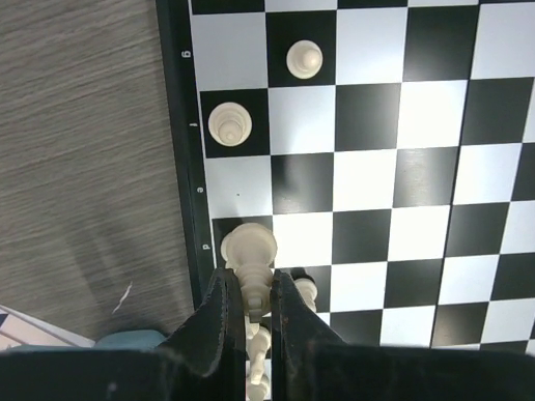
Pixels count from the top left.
Is the white pawn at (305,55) narrow enough for the jaws at an opening of 0.04 m?
Answer:
Yep
The white pawn remains still. In the picture, must the board at (416,174) travel down or up to get to it?
Answer:
Up
When the board at (416,174) is moved to the white pawn, does it go right or left in the photo?
Answer:
Left
